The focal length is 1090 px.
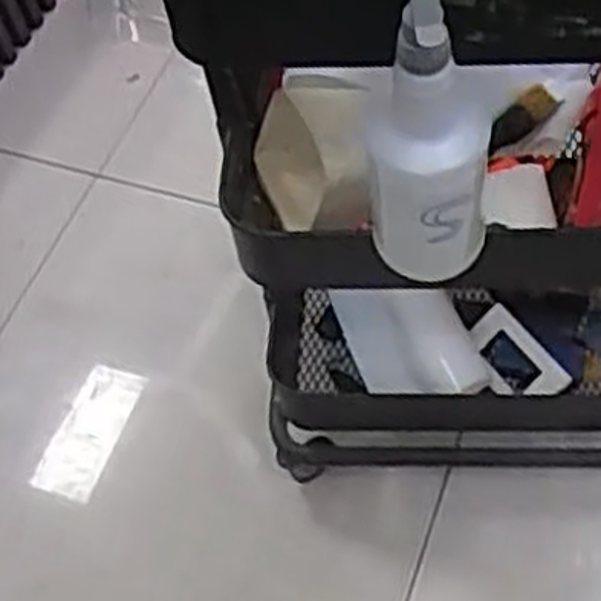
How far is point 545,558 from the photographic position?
3.956 ft

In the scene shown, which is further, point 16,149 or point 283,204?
point 16,149

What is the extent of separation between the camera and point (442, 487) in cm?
124.6

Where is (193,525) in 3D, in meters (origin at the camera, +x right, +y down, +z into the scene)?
(-0.119, 0.251, 1.274)

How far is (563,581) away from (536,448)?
0.16 meters

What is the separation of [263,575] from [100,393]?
0.31 metres

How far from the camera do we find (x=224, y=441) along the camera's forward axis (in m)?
1.32

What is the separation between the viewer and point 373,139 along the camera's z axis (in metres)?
0.70

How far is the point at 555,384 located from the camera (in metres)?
1.14

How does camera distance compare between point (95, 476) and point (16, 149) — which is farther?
point (16, 149)

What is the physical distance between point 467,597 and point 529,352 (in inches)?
10.79

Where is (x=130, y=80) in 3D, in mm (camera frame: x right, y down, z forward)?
(-256, -332, 1653)

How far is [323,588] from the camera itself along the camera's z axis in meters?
1.22

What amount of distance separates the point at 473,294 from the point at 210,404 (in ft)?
1.15

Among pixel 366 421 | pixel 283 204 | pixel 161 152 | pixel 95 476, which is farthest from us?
pixel 161 152

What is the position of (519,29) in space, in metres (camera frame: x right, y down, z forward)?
(0.134, -0.167, 0.654)

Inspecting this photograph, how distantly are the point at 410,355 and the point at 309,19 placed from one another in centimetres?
57.2

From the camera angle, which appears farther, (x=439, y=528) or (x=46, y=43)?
(x=46, y=43)

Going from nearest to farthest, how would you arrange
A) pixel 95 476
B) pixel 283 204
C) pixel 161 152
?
1. pixel 283 204
2. pixel 95 476
3. pixel 161 152

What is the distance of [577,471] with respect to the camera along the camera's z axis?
121.0 centimetres

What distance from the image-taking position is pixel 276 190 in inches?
39.04

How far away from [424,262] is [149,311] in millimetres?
688

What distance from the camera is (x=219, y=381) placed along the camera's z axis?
1355mm
